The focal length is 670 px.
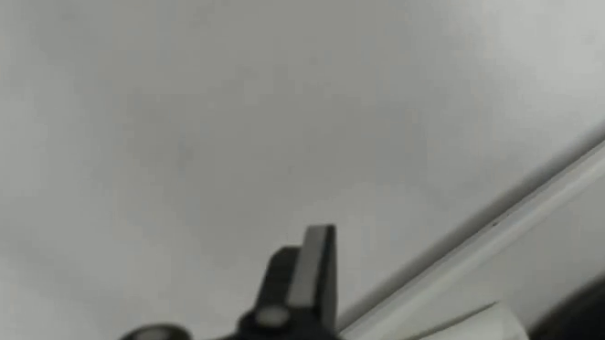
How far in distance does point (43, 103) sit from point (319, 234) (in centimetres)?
19.8

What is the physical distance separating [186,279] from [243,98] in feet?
0.34

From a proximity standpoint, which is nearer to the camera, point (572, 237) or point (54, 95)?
point (54, 95)

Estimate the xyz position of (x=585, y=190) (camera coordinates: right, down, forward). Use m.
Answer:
(0.173, 0.013, 0.394)

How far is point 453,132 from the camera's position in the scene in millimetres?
361

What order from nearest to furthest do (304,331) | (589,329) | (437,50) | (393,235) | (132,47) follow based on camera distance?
(304,331) → (132,47) → (437,50) → (393,235) → (589,329)

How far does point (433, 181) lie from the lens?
373 mm

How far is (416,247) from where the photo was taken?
39.0 cm

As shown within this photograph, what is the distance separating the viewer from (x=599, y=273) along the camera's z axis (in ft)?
1.41

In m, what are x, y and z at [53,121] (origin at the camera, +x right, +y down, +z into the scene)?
(-0.108, -0.021, 0.311)

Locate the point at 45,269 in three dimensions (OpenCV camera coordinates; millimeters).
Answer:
(-122, 48, 342)

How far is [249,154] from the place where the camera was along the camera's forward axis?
34.0 cm

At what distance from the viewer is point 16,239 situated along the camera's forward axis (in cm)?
33.2

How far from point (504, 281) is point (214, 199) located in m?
0.19

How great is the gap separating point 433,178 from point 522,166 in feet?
0.19

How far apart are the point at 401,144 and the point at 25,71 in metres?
0.18

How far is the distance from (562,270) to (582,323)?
0.131 ft

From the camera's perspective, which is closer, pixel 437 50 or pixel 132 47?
pixel 132 47

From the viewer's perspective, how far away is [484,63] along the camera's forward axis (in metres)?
0.35

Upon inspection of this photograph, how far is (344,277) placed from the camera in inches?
15.25

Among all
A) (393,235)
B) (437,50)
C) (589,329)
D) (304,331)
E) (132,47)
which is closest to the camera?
(304,331)

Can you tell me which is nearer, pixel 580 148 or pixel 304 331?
pixel 304 331

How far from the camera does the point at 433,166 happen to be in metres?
0.37
